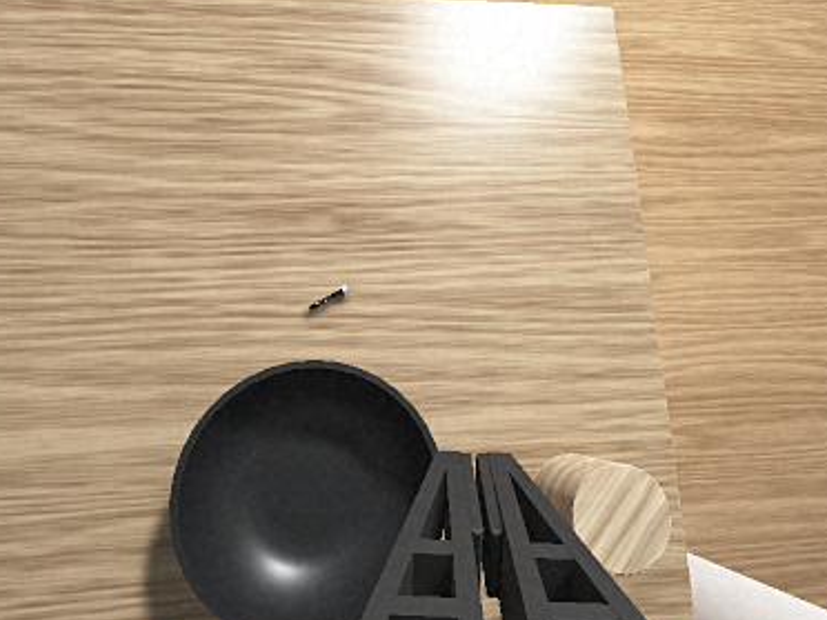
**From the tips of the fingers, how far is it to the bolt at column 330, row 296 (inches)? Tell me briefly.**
My estimate: 6.3 inches.

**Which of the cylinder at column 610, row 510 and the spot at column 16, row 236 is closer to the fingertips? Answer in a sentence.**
Closest is the cylinder at column 610, row 510.

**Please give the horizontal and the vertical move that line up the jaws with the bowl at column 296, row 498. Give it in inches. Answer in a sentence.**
Slide 2.4 inches to the left and 3.2 inches down.

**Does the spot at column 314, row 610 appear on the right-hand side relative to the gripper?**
nope

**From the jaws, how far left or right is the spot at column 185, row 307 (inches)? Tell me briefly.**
From here, 4.6 inches to the left.

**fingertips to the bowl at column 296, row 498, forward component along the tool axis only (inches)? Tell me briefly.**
4.4 inches more.

